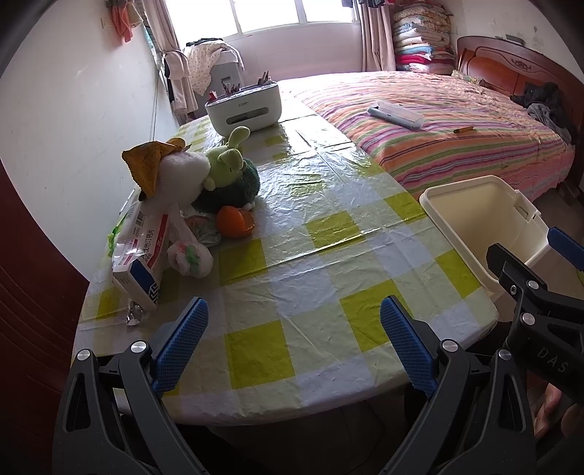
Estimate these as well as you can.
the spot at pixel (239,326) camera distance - 197 millimeters
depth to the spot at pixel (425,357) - 63 millimeters
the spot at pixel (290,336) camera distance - 182 millimeters
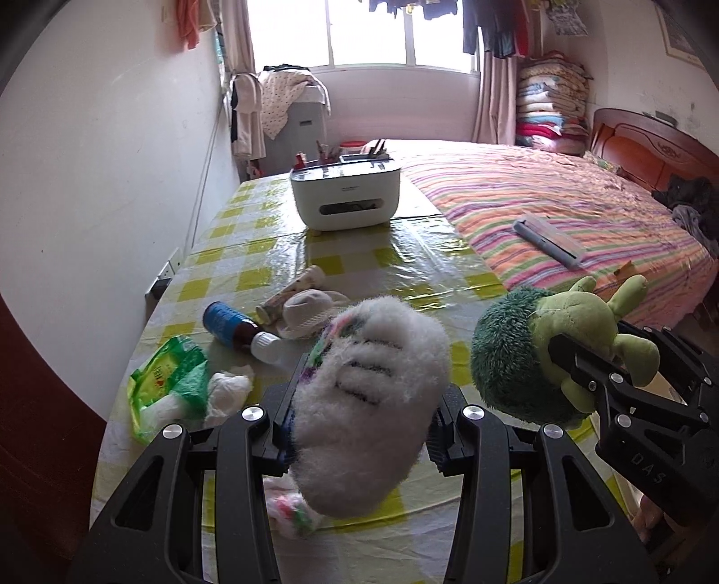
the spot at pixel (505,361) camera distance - 139 millimeters
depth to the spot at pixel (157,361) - 241 millimeters
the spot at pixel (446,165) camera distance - 888 millimeters
